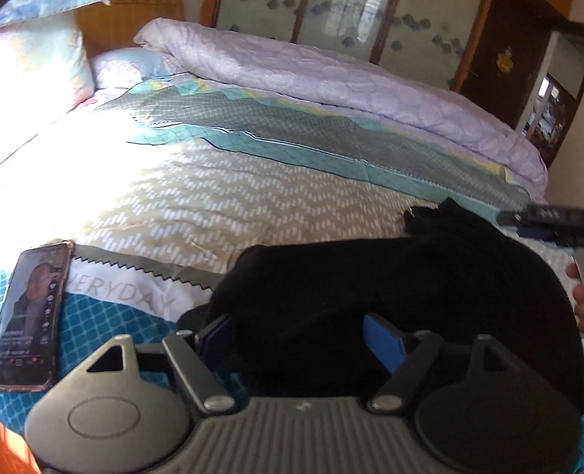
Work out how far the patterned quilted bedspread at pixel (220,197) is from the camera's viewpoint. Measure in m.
0.365 m or so.
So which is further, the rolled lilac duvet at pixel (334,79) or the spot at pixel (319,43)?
The spot at pixel (319,43) lies farther out.
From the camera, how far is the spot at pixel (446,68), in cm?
The spot at pixel (446,68) sits about 178.1 cm away.
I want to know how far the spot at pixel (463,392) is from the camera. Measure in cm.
Approximately 5.4 cm.
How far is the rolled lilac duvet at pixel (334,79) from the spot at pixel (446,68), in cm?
Just about 155.5 cm.
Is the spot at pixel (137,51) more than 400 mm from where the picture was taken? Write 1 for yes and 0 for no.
1
